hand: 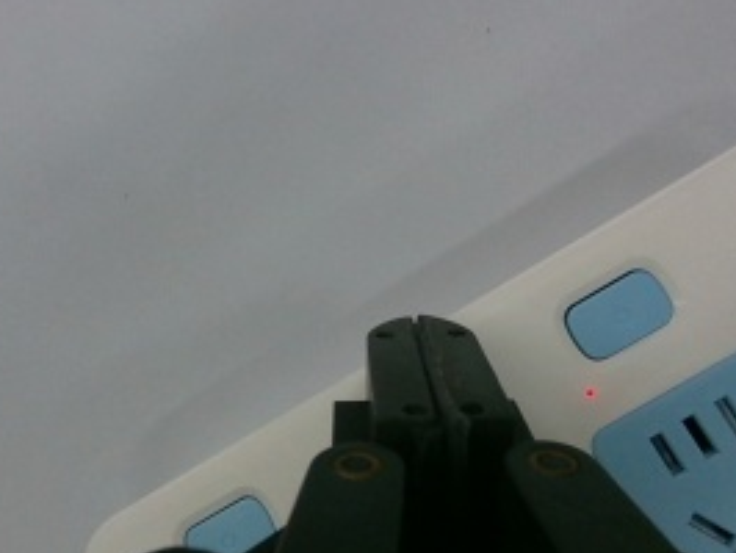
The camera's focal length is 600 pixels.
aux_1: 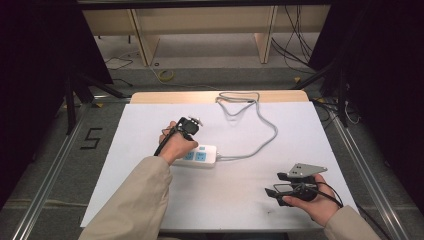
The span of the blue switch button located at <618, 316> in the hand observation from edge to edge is 12 millimeters.
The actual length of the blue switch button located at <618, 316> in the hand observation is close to 19 millimeters.
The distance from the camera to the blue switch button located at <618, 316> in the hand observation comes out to 108 millimeters.
